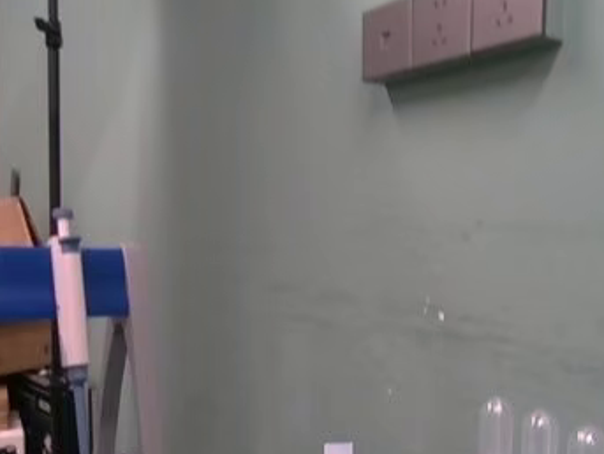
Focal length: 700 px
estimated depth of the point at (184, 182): 53.5 in
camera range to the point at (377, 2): 36.7 in
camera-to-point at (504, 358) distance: 29.9 in
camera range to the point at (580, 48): 27.7 in
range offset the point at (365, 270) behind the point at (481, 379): 6.4 in
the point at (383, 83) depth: 36.3 in
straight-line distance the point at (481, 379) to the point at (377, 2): 19.5 in
